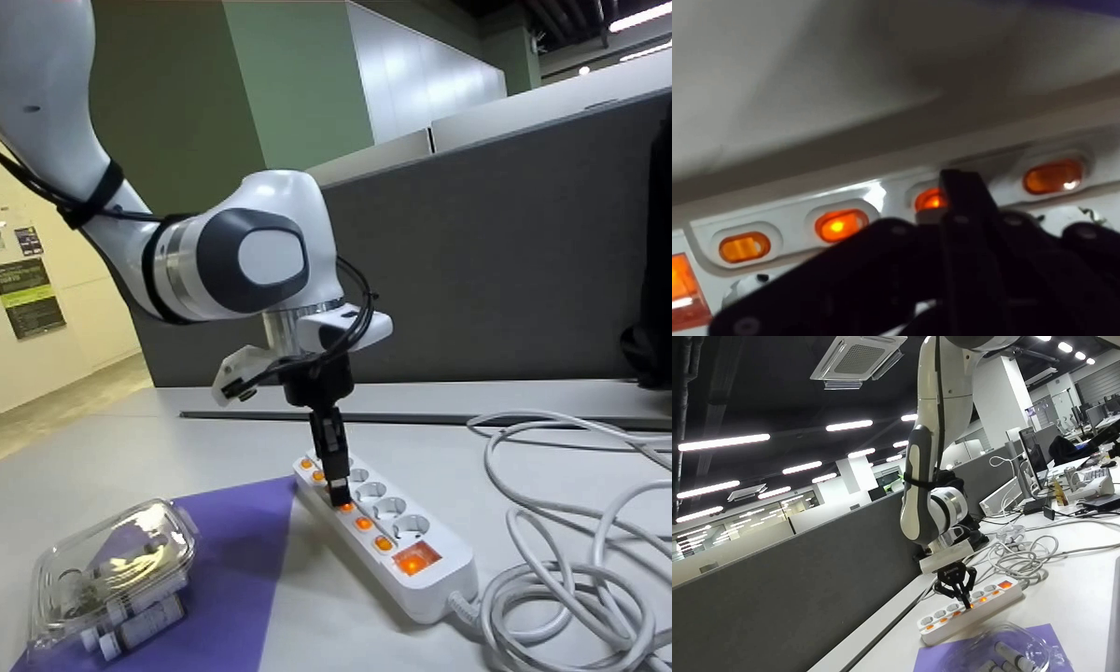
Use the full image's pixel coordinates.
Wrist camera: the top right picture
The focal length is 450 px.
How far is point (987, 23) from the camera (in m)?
0.192
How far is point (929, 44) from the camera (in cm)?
19.6
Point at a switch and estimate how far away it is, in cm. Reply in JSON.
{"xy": [1054, 177], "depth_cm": 16.9}
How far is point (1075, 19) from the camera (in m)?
0.190
